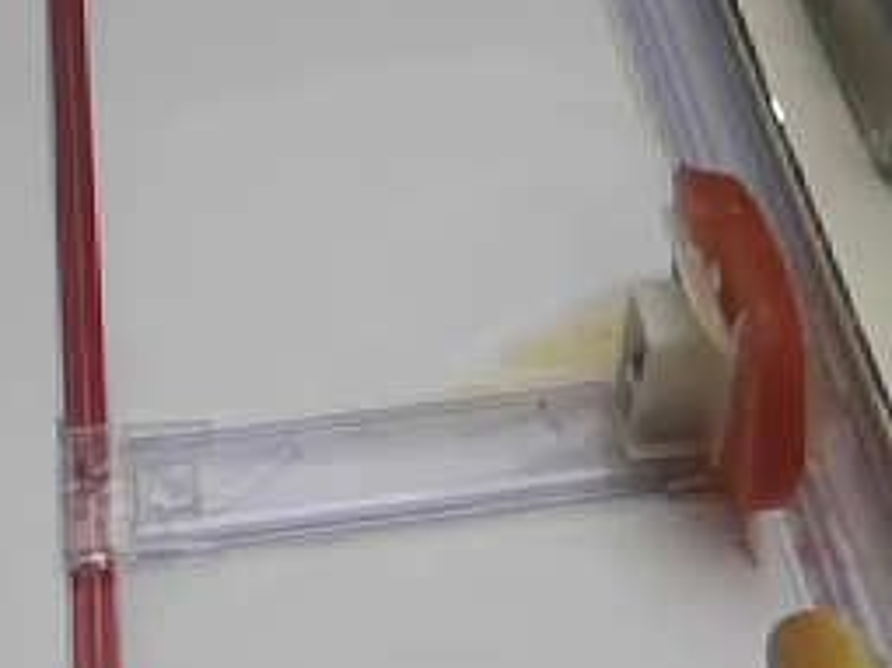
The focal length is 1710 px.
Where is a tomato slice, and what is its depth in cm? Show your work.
Location: (764, 435)
Edges: (724, 177), (780, 505)
Span in the image = sqrt((780 - 724)^2 + (505 - 177)^2) = 333 px
Real span: about 7.5 cm
Distance from the camera = focal length * real span / span in the image = 1710 * 7.5 / 333 = 38.5 cm
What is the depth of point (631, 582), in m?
0.392
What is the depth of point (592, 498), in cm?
40.5
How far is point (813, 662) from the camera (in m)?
0.289
